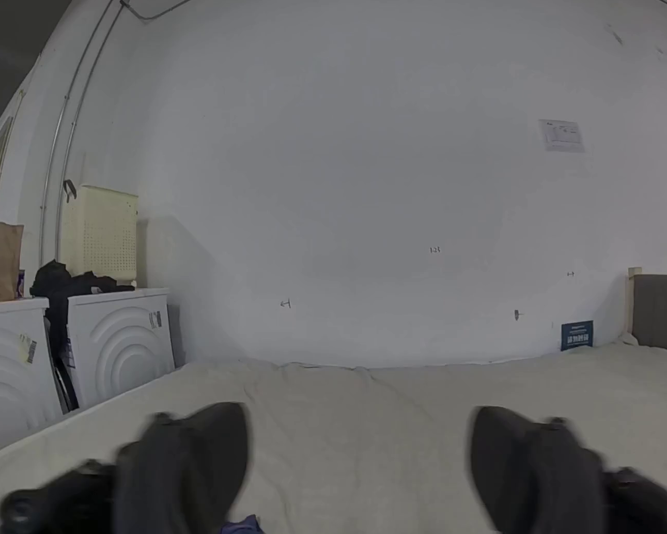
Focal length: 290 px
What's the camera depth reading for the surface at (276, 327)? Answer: It's roughly 1.28 meters from the lens.
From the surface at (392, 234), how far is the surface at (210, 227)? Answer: Around 0.88 meters, point to point.
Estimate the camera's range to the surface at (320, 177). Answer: It's 1.25 meters away.
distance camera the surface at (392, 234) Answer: Its depth is about 1.17 meters.
